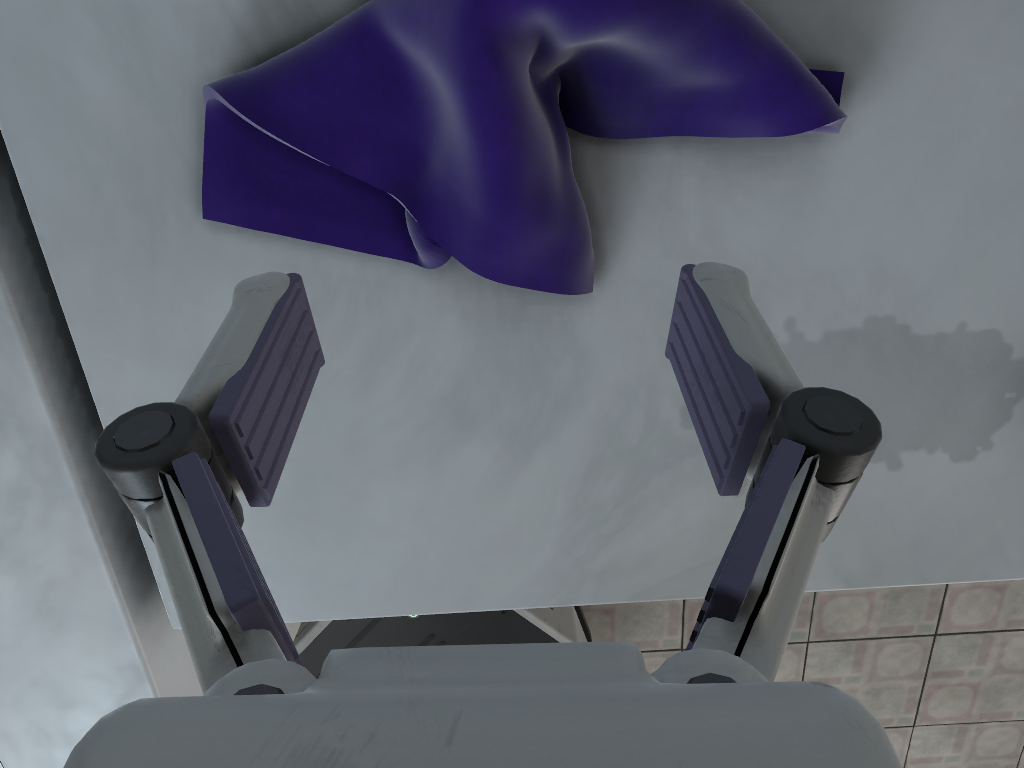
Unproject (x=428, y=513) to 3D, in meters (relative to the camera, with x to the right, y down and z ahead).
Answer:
(-0.042, 0.065, 0.313)

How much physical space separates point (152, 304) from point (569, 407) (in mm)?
191

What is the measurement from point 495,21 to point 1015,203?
0.230 m

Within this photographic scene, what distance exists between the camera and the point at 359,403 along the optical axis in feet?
0.954

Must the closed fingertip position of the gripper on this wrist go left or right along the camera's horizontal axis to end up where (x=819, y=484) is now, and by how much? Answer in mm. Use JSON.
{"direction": "right", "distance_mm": 51}

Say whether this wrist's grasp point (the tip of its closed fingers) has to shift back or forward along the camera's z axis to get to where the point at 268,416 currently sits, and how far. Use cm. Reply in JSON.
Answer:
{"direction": "back", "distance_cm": 2.2}

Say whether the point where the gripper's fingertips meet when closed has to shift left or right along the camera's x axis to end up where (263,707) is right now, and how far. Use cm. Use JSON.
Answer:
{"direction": "left", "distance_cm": 1.8}

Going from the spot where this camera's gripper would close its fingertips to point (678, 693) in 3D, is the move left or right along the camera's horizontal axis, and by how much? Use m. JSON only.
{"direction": "right", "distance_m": 0.019}

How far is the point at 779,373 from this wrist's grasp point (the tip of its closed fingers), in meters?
0.059

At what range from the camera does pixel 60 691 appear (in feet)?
1.146

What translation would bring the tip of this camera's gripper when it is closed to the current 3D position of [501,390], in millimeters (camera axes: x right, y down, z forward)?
(-1, 15, 153)

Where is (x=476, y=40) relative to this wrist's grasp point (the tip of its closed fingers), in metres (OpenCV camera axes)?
(-0.007, -0.091, 0.051)

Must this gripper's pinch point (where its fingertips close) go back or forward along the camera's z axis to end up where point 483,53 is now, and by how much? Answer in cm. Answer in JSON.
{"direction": "forward", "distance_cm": 5.2}

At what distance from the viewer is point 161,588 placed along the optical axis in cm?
33.0

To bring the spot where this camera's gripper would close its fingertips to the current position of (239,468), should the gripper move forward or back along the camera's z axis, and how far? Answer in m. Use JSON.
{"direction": "back", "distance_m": 0.028}

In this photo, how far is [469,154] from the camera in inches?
8.26

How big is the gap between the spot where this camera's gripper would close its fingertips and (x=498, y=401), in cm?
15.7

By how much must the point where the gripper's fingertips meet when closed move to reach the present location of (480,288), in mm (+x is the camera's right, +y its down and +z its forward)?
(-10, -30, 135)

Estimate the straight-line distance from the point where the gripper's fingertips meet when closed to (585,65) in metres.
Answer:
0.135

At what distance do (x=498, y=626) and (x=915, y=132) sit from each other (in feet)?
3.018
